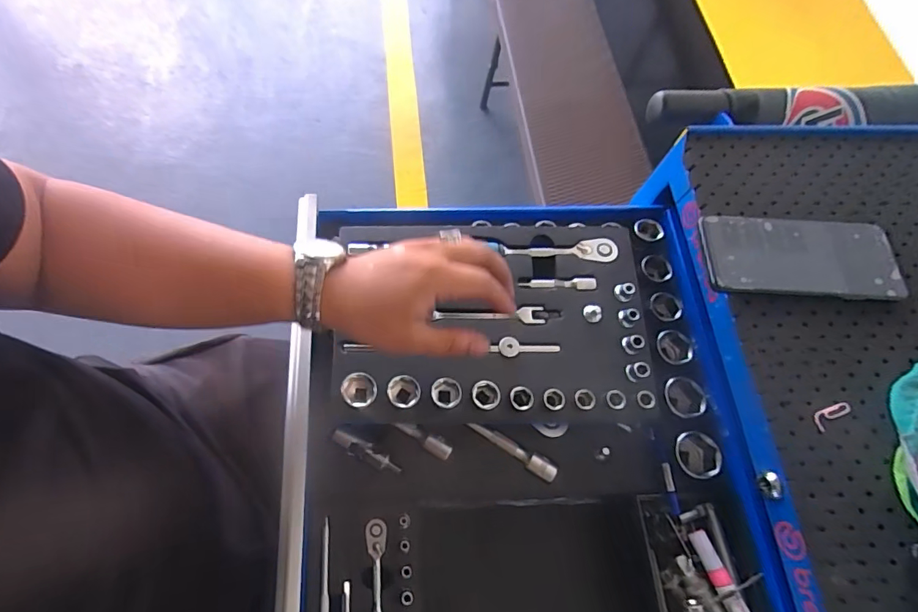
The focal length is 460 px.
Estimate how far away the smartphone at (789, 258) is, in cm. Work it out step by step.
Opposite edges: (703, 253), (898, 265)
Real size across the line of sight: about 17.2 cm
Size in pixels = sqrt((898 - 703)^2 + (265 - 253)^2) = 195 px
Distance from the camera = focal length * real size / size in pixels = 460 * 17.2 / 195 = 40.6 cm
